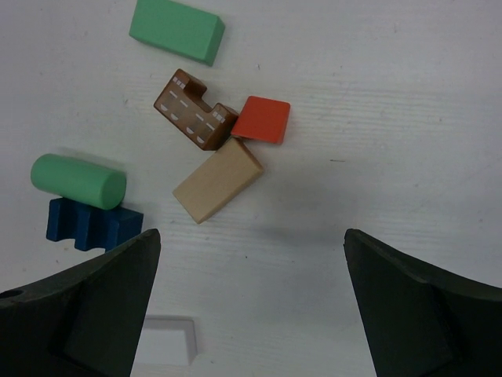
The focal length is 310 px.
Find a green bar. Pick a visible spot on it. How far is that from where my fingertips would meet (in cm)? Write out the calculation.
Where the fingertips would meet: pixel (254, 230), depth: about 14.9 cm
Green bar: pixel (176, 30), depth: about 19.4 cm
Forward = object depth - fingertip depth = 19.4 - 14.9 = 4.5 cm
Right of the fingertips: about -5.0 cm
Down from the fingertips: about -12.1 cm
Total distance = sqrt(forward^2 + right^2 + down^2) = sqrt(4.5^2 + (-5.0)^2 + (-12.1)^2) = 13.8 cm
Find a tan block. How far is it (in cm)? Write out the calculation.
Pixel: (218, 179)
Opposite edges: (183, 207), (251, 152)
Size in pixels = sqrt((251 - 183)^2 + (207 - 152)^2) = 87 px
Real size: about 6.1 cm
Depth = focal length * real size / size in pixels = 310 * 6.1 / 87 = 21.7 cm
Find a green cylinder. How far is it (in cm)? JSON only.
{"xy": [78, 181], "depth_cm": 20.5}
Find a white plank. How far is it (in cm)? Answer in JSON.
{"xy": [169, 339], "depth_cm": 23.2}
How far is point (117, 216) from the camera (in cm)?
21.6
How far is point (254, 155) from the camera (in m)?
0.208
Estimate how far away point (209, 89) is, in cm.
20.9
